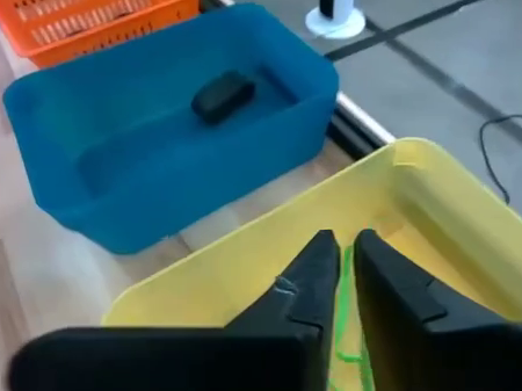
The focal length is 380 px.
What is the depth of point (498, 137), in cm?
144.0
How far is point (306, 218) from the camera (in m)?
0.201
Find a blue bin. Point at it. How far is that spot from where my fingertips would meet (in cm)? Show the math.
Where the fingertips would meet: pixel (351, 248), depth ≈ 10.9 cm
Blue bin: pixel (135, 169), depth ≈ 27.9 cm
Ahead = object depth - fingertip depth = 27.9 - 10.9 = 17.0 cm
Right of the fingertips ≈ -14.4 cm
Down from the fingertips ≈ -2.9 cm
Straight-line distance = sqrt(ahead^2 + right^2 + down^2) = sqrt(17.0^2 + (-14.4)^2 + (-2.9)^2) = 22.5 cm
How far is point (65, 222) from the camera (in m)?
0.187
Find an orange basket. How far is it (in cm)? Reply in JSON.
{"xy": [65, 17], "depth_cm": 35.6}
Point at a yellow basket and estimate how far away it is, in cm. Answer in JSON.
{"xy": [407, 194], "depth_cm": 23.5}
